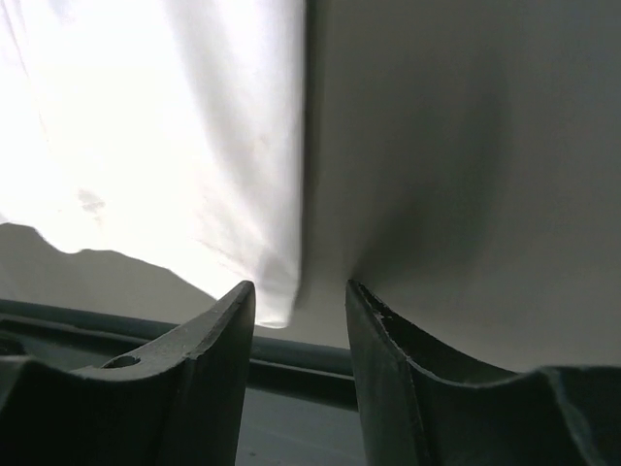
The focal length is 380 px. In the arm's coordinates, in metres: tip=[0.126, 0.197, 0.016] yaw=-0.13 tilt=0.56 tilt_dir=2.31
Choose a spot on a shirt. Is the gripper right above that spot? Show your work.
Shirt: pixel (277, 292)
Where the gripper would land: (311, 274)
Error right in the image ≈ -0.015 m
Error up in the image ≈ -0.013 m
Image right, in the arm's axes = (cos(yaw), sin(yaw)) = (cos(-0.13), sin(-0.13)) = (0.992, -0.130)
Image up, in the arm's axes = (-sin(yaw), cos(yaw)) = (0.130, 0.992)
Move = error right · image right + error up · image up = -0.015 · (0.992, -0.130) + (-0.013) · (0.130, 0.992) = (-0.017, -0.011) m
New position = tip + move = (0.126, 0.197) + (-0.017, -0.011) = (0.109, 0.186) m
Distance to move = √((-0.017)² + (-0.011)²) = 0.02025 m
Lined up (within 0.02 m)? 0.02025 ≥ 0.02, so no
